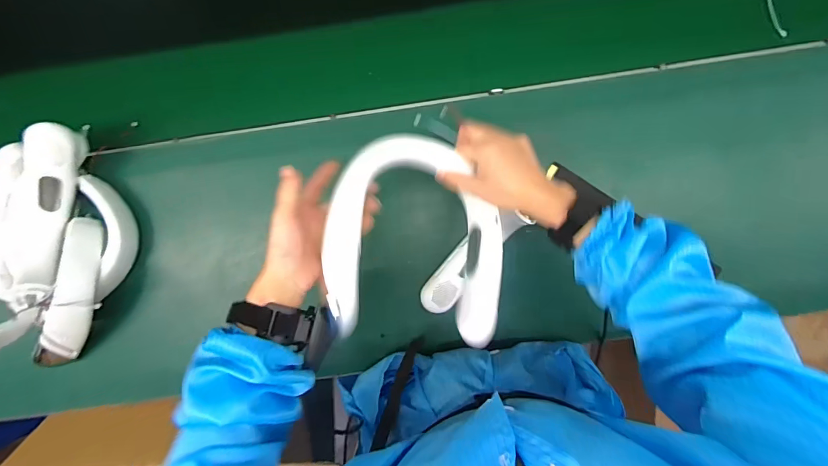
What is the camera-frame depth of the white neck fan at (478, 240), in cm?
41.8
